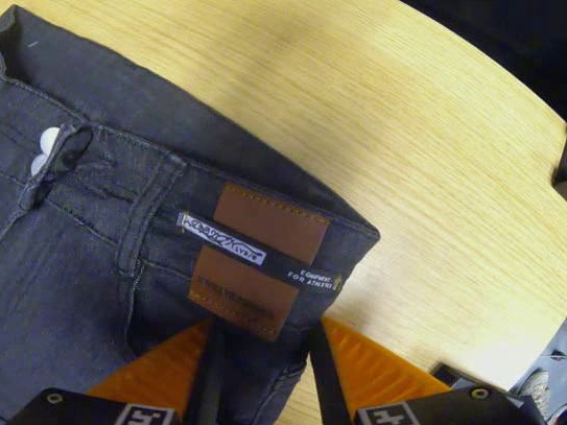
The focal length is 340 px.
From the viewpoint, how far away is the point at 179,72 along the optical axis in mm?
153

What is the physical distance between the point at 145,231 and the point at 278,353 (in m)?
0.09

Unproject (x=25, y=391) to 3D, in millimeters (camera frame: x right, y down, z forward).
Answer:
(-151, 130, 129)

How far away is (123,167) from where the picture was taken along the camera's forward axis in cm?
14.4

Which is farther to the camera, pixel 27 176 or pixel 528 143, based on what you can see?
pixel 528 143

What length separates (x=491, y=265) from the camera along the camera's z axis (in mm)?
157

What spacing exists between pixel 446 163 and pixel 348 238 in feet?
0.25

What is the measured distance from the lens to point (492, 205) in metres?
0.16

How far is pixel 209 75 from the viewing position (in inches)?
6.04

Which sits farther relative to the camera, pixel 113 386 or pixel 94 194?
pixel 94 194

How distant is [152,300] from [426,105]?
0.18 meters

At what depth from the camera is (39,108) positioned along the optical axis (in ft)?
0.46

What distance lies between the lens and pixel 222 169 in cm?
14.8

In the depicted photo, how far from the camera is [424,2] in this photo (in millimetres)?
537

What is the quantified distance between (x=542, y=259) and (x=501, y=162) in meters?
0.07

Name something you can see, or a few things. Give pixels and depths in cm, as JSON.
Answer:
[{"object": "tabletop", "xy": [383, 114], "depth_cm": 15.7}, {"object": "jeans", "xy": [28, 217], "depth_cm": 14.2}]

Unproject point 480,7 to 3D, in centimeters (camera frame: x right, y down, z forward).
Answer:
(37.9, -41.3, 42.7)
